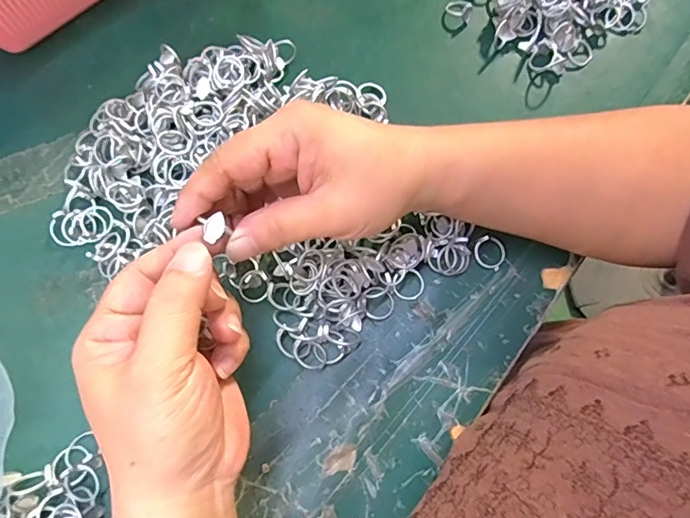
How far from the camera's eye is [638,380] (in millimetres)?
185

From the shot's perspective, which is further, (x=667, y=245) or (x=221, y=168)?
(x=667, y=245)

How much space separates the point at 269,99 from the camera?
326 millimetres

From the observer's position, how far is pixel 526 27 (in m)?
0.346

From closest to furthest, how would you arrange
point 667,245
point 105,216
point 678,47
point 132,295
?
point 132,295 < point 667,245 < point 105,216 < point 678,47

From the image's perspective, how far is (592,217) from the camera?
25.4cm

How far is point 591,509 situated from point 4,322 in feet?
1.092

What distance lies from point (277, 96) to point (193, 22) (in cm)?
10.4

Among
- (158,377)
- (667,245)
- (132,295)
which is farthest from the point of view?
(667,245)

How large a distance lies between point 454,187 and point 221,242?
0.378 ft

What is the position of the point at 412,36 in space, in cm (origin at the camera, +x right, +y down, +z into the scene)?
(5.0, -16.5, 35.3)

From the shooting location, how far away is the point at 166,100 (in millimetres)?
319

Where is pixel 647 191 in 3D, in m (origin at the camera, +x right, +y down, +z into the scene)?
(0.155, -0.035, 0.245)

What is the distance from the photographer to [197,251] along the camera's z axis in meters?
0.197

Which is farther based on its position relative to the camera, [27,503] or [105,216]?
[105,216]

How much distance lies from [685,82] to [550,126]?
0.163 metres

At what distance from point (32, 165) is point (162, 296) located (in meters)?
0.225

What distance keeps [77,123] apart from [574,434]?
36.1 centimetres

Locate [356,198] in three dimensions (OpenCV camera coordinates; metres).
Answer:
(0.005, -0.027, 0.216)

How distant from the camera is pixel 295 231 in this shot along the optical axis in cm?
22.0

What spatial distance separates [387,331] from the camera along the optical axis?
0.289 metres

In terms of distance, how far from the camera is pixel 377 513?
26.0cm

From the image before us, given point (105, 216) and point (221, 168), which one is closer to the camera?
point (221, 168)
